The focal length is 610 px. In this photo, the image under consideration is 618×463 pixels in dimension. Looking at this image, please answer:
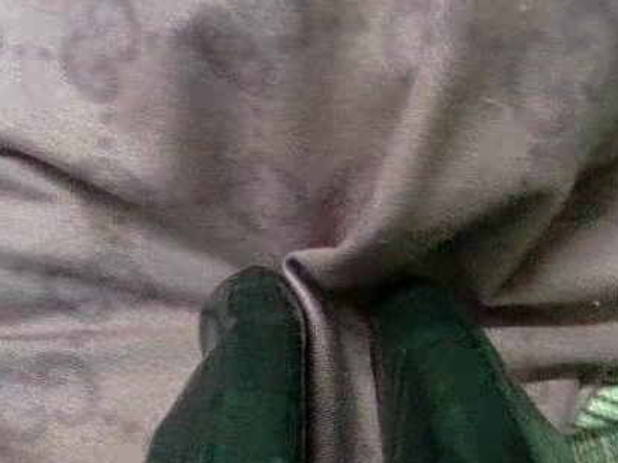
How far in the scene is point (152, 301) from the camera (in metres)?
0.105

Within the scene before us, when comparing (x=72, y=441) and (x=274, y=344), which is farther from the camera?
(x=72, y=441)

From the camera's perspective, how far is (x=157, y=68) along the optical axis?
89 millimetres

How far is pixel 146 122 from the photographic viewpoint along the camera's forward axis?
9.2 centimetres

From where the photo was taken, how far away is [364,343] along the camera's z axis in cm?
8.8

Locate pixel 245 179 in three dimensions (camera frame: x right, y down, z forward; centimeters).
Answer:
(-1.0, -0.8, 9.6)

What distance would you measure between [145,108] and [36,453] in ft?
0.190

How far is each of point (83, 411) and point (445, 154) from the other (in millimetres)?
70

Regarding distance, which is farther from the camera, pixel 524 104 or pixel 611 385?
pixel 611 385

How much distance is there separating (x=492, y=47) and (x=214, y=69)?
0.037 metres

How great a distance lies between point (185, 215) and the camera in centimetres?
10.0

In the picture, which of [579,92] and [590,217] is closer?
[579,92]

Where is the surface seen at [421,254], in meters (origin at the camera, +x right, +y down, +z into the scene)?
(0.016, 0.003, 0.086)

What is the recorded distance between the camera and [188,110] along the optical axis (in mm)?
90

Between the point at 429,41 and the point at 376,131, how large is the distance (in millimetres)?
14

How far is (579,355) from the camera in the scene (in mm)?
96

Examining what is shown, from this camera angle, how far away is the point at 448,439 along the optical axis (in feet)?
0.201

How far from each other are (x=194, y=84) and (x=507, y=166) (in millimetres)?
44

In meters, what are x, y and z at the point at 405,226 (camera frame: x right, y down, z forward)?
(0.012, -0.001, 0.081)

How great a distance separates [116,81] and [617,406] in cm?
9.3

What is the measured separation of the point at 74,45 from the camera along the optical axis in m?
0.096
